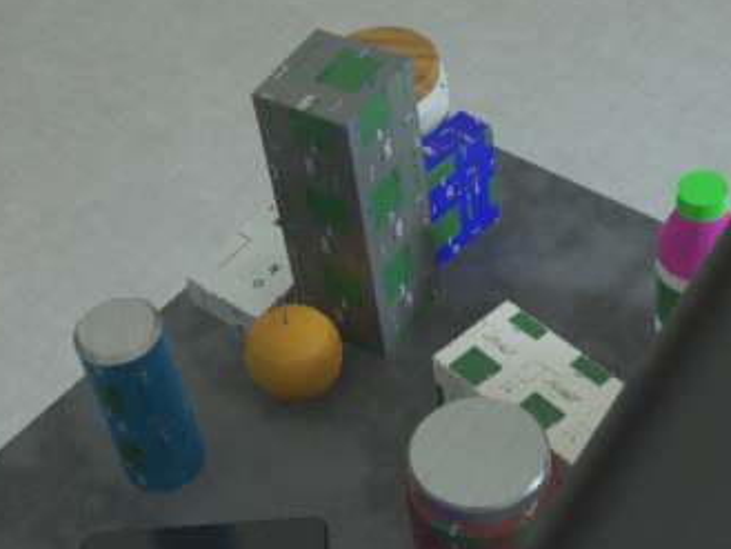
How far off is the can at (141, 394) from whoever took this picture? Give it in cm.
About 86.5 centimetres.

If I drew a straight line from the can at (141, 394) to the jar at (474, 498), how long would it be? Give it in cm.
Looks like 22.2 centimetres.

How much extra distance from the camera does the spot at (249, 187) have compared with the spot at (181, 418)? Give it in cm.
by 119.6 centimetres

At what distance from the camera does the jar at (474, 498) appear? Give it in cm.
75.2 centimetres from the camera.

Quick one: depth of the spot at (432, 301)? Give it in cm.
Roughly 102.2 centimetres from the viewpoint.

